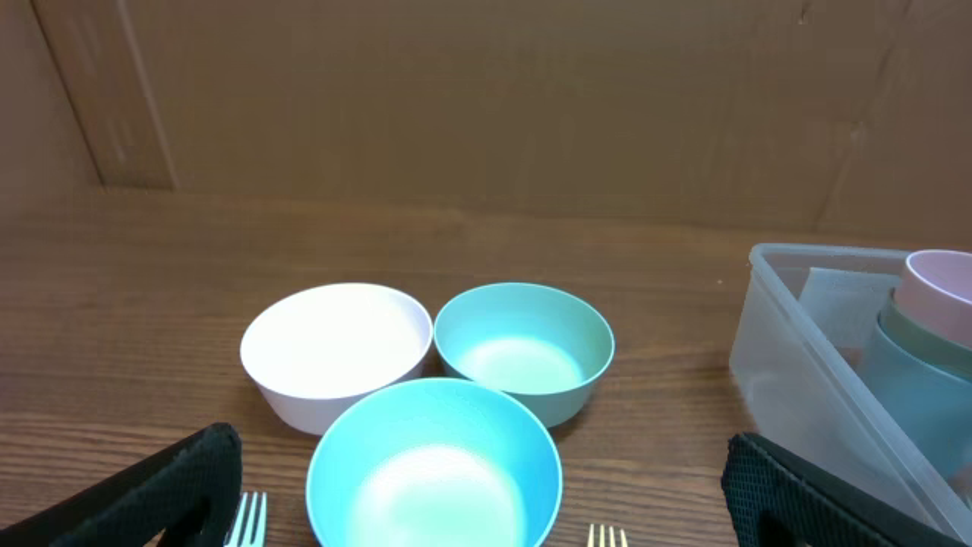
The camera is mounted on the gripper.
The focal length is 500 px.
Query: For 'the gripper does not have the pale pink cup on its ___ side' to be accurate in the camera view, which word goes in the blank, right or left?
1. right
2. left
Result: 2.
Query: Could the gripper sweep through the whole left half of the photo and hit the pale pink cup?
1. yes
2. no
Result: 2.
